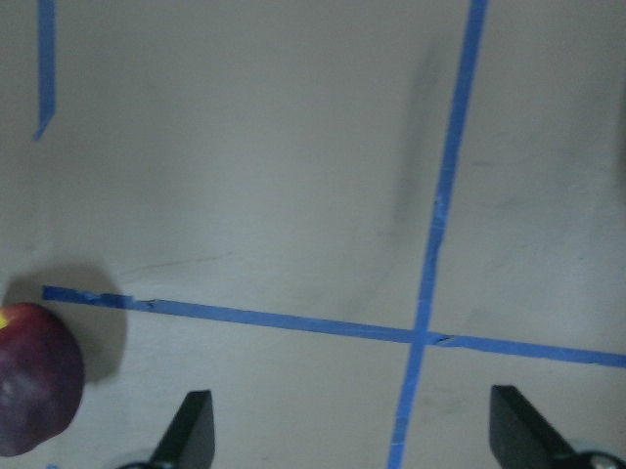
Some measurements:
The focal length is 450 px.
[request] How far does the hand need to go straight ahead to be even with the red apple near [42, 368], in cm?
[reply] 9.7
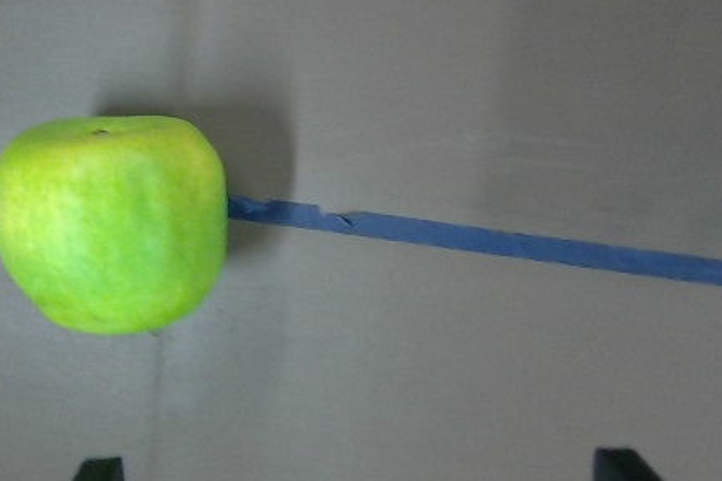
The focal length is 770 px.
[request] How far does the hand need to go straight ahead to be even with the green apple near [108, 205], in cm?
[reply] 7.7
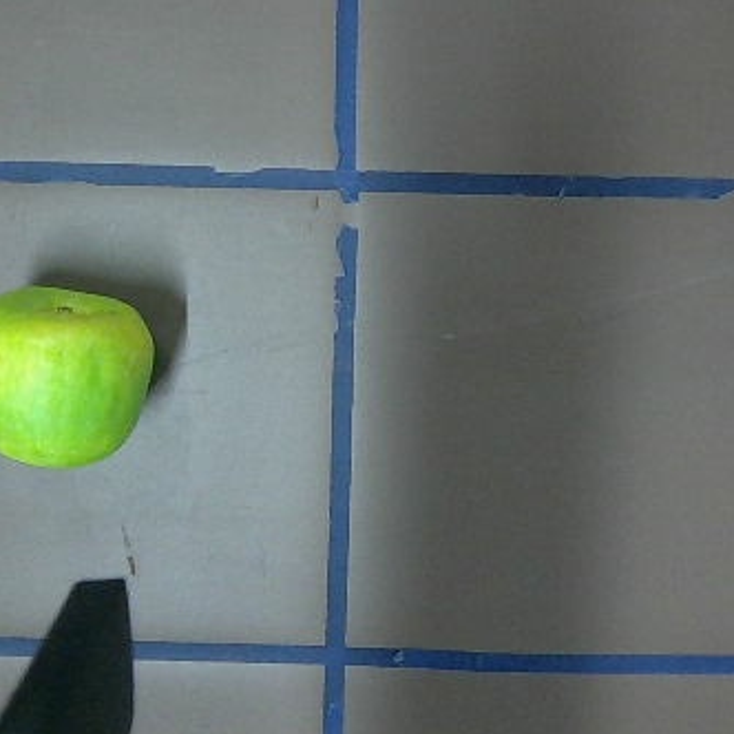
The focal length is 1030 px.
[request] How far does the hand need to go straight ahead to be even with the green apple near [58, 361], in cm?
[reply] 26.1
